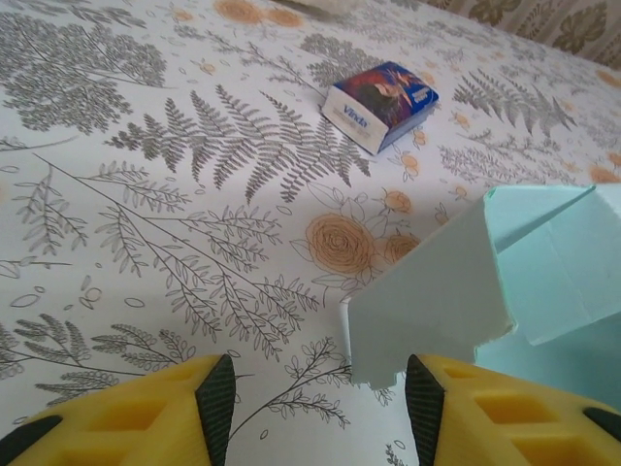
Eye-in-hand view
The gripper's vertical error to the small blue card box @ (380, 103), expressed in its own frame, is 4.0cm up.
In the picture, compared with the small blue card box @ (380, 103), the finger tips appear lower.
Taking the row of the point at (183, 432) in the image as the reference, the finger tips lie above it.
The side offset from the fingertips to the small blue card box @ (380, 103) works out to 4.2cm to the right.
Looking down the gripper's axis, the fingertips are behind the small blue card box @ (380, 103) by 19.4cm.
